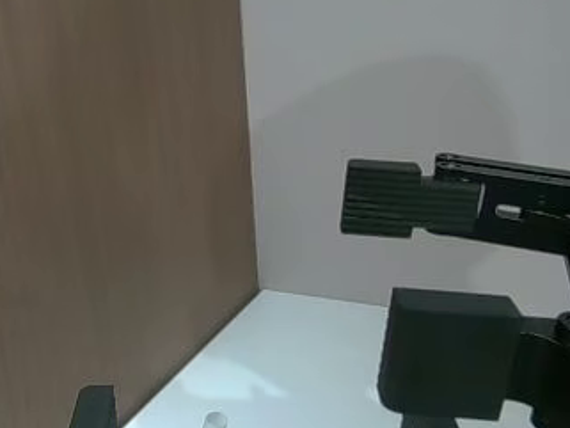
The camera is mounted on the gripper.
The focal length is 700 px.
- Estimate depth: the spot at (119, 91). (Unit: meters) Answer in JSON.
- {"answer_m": 0.520}
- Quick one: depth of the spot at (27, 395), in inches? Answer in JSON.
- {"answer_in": 17.8}
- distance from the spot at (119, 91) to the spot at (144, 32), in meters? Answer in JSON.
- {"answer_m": 0.055}
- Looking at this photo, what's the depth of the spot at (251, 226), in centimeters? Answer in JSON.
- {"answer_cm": 77.0}
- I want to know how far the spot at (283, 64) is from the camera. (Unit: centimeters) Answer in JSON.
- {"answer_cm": 69.1}
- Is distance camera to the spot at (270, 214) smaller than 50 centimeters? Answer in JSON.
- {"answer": false}
